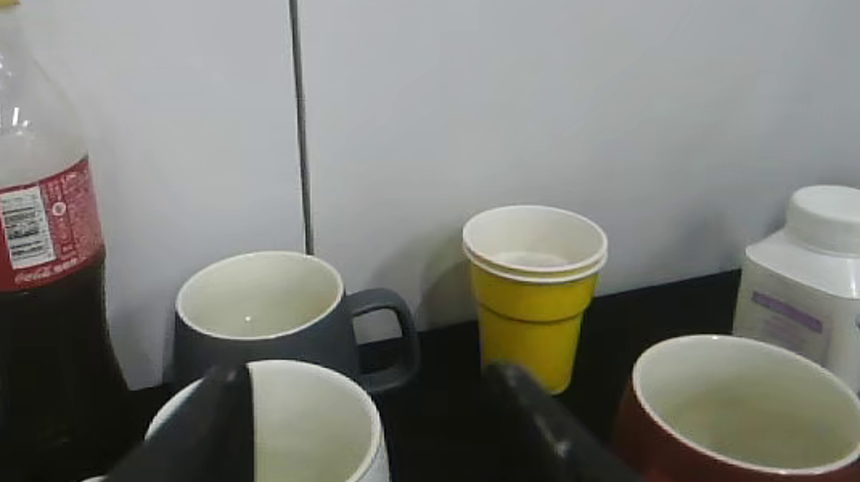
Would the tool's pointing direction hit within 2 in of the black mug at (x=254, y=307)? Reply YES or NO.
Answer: NO
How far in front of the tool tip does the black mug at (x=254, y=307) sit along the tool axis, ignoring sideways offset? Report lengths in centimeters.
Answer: 24.0
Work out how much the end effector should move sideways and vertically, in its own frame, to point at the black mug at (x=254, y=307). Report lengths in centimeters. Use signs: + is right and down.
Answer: -4.8, 10.6
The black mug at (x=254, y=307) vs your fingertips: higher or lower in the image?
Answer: higher
